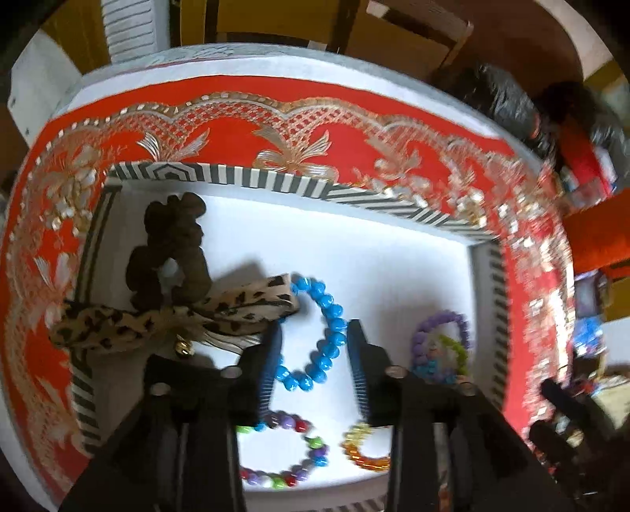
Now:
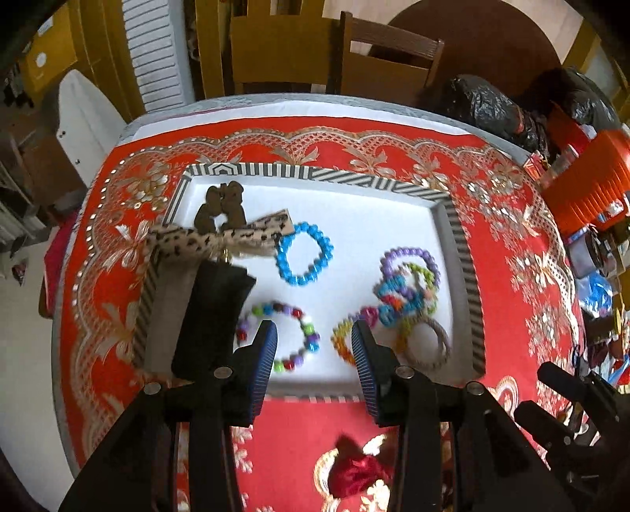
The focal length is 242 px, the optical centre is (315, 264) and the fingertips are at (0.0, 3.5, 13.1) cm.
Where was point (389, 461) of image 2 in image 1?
out of view
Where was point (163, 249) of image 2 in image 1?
[83, 346]
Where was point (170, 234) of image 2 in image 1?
[85, 323]
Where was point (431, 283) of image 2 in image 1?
[464, 362]
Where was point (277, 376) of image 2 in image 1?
[277, 490]
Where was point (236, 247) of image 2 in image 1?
[197, 331]
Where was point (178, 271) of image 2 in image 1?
[120, 360]
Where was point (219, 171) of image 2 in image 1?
[166, 175]
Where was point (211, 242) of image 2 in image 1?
[155, 324]
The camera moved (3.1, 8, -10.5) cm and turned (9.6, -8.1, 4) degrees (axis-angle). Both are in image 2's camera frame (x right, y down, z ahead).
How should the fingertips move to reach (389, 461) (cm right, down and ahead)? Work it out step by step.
Same point in image 1: out of view, so can't triangulate
Estimated depth ≈ 17.0 cm
Right of the camera ≈ 7.2 cm
Down from the camera ≈ 19.2 cm
From the fingertips = (right, down, depth) - fingertips = (7.2, 19.2, 17.0) - (0.0, 3.5, 13.1) = (7.2, 15.7, 3.9) cm
If I closed now, would that point be between the fingertips? no
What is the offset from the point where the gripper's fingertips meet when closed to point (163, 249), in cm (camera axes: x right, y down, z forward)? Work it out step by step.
Same point in image 1: (83, 346)
Lens distortion: too large to triangulate
Estimated depth ≈ 19.5 cm
Right of the camera ≈ -14.3 cm
Down from the camera ≈ -1.4 cm
From the fingertips = (right, down, depth) - fingertips = (-14.3, -1.4, 19.5) - (0.0, 3.5, 13.1) = (-14.3, -4.9, 6.4) cm
If I closed now, would that point be between the fingertips? no
